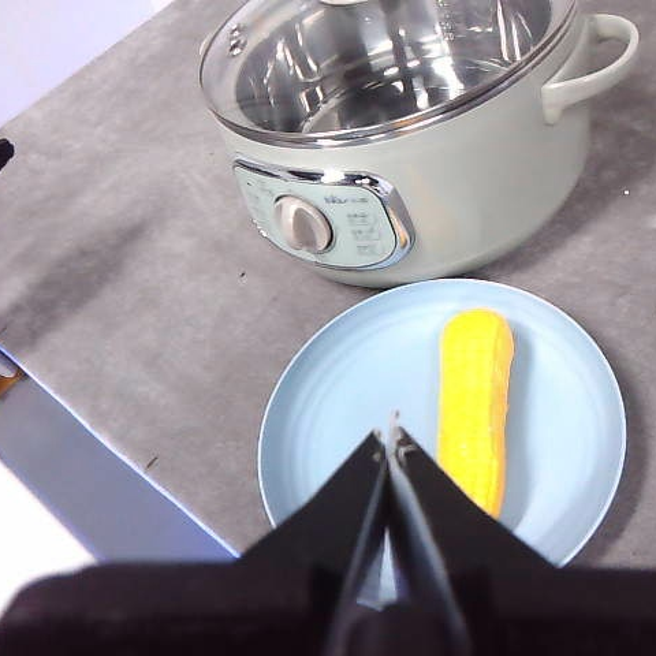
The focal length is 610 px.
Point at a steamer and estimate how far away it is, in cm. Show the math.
Position in the image: (489, 192)
Endpoints: (227, 144), (588, 144)
Size in pixels = 588 - 227 = 361 px
Real size ≈ 22.1 cm
Distance from the camera = focal length · real size / size in pixels = 610 · 22.1 / 361 = 37.3 cm
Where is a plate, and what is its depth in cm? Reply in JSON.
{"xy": [338, 412], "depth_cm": 37.4}
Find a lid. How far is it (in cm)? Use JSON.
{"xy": [379, 63], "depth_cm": 47.6}
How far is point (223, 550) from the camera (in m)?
0.348
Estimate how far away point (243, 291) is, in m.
0.465
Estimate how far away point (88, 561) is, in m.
0.370
